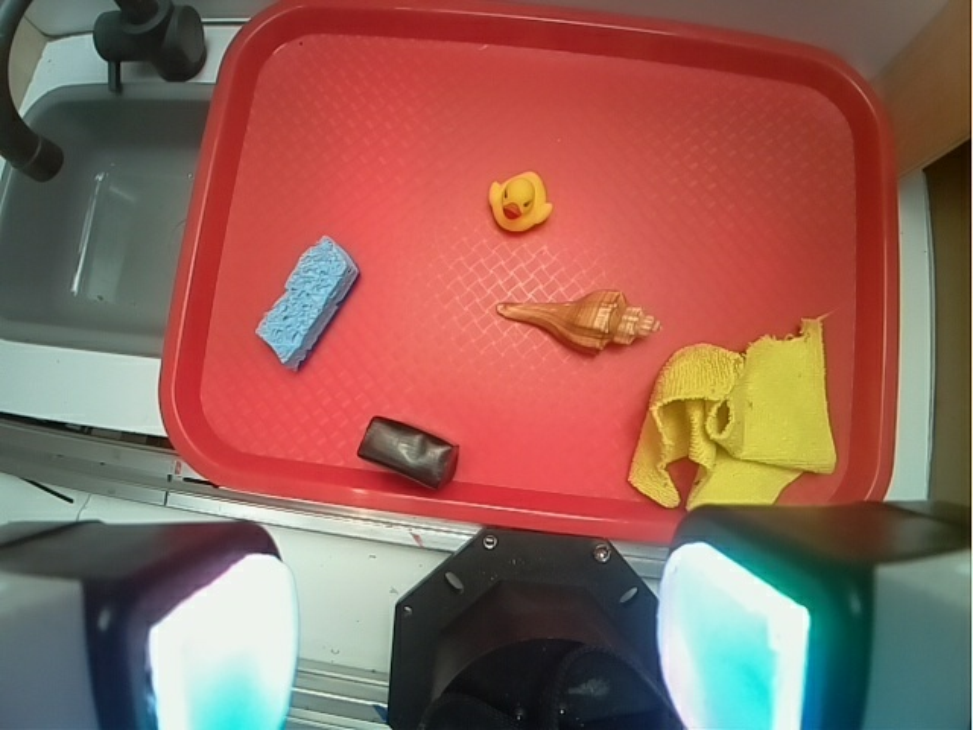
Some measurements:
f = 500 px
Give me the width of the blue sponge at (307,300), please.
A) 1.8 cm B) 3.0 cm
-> B)
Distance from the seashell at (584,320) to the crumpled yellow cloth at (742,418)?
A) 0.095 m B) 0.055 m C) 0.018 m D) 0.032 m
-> A)
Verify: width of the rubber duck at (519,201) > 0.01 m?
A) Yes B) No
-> A)
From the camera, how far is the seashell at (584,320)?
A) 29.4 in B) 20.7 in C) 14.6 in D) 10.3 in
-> D)
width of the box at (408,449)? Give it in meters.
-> 0.023 m.
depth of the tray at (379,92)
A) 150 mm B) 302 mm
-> B)
